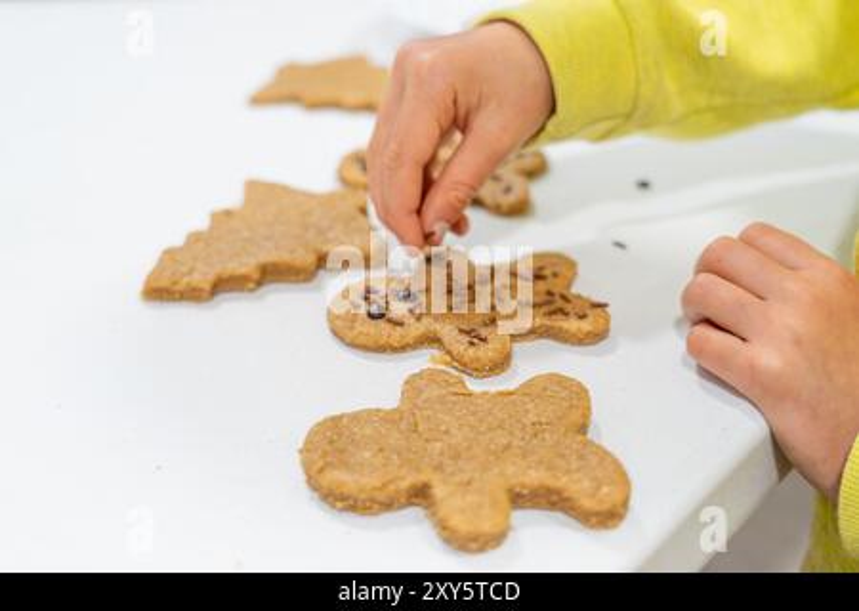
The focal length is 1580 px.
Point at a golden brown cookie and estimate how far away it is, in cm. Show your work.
Location: (470, 457)
Edge pixels: (302, 453), (623, 468)
Span in the image = sqrt((623 - 302)**2 + (468 - 453)**2) = 321 px
Physical span ~ 10.0 cm
Distance from the camera = focal length * physical span / span in the image = 1580 * 10.0 / 321 = 49.2 cm
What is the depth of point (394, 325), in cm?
54.9
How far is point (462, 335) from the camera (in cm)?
54.4
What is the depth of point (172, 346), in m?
0.545
